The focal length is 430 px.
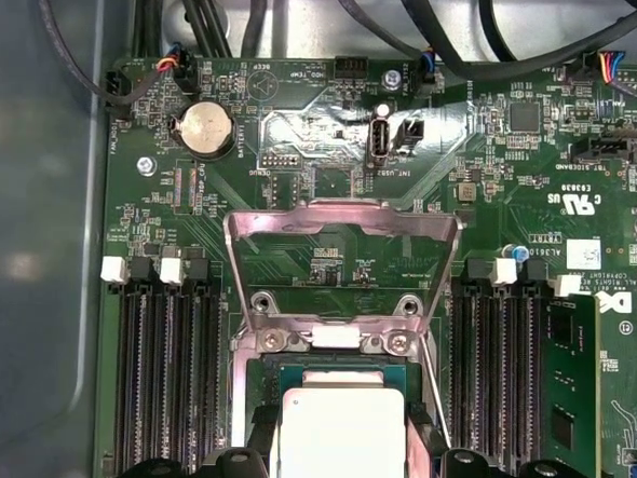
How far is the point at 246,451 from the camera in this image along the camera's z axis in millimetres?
106

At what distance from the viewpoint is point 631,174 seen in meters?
0.164

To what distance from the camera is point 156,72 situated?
0.491ft

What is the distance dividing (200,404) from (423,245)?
0.338ft

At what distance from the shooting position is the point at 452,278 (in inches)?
6.35

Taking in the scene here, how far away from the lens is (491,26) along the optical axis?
172 millimetres

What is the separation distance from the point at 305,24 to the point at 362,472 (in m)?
0.178

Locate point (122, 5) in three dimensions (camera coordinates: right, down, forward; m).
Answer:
(-0.082, -0.098, 0.179)

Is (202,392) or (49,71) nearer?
(49,71)

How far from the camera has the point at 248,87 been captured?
168 mm

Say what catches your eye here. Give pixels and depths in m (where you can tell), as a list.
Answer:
- raised steel load plate (341, 216)
- green motherboard (480, 213): 0.164 m

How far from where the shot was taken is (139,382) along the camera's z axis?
0.522 ft

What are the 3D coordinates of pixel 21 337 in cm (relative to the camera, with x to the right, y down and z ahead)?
(-8.7, 2.9, 12.4)

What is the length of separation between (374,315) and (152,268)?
8.2 centimetres

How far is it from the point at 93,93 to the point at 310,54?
0.087 m

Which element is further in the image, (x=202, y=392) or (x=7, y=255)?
(x=202, y=392)

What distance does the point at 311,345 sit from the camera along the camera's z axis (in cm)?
15.7
